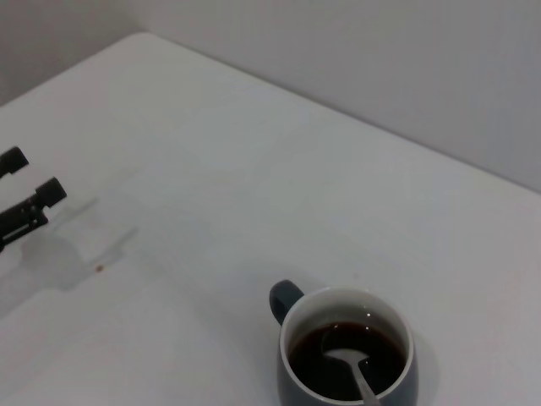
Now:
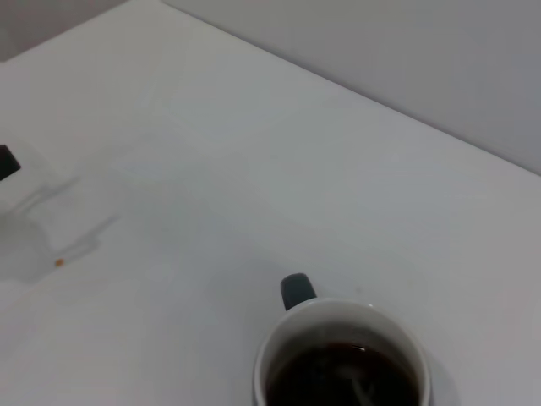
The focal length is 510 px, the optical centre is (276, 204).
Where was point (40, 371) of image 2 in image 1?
[91, 362]
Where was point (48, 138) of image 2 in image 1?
[63, 163]
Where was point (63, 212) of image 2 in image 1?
[89, 228]
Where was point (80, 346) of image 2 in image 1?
[122, 339]
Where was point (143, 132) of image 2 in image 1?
[149, 154]
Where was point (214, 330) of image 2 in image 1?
[234, 317]
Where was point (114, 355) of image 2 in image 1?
[153, 344]
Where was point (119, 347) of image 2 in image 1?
[156, 337]
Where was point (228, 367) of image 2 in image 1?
[250, 345]
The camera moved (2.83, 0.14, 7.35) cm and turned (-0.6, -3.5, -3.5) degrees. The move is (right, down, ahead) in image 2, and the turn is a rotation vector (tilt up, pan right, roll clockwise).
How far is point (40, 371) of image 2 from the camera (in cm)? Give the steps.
Same point in image 1: (91, 362)
Lens distortion: small
Corrected for the turn = (91, 362) rotated by (0.6, 3.5, 3.5) degrees = (117, 343)
Parallax in x = 117 - 40 = 77 px
Pixels from centre = 117 - 276 = -159 px
Depth = (focal length · move right - pixels from centre · move ahead) / parallax = (510 · 2.83 - (-159) · 7.35) / 77 = (1443.3 - (-1168.65)) / 77 = 2611.95 / 77 = 33.9 cm
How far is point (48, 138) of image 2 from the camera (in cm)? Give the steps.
Same point in image 1: (63, 163)
Lens distortion: small
Corrected for the turn = (63, 163) rotated by (0.6, 3.5, 3.5) degrees = (101, 147)
Parallax in x = 101 - 48 = 53 px
Pixels from centre = 101 - 276 = -175 px
Depth = (focal length · move right - pixels from centre · move ahead) / parallax = (510 · 2.83 - (-175) · 7.35) / 53 = (1443.3 - (-1286.25)) / 53 = 2729.55 / 53 = 51.5 cm
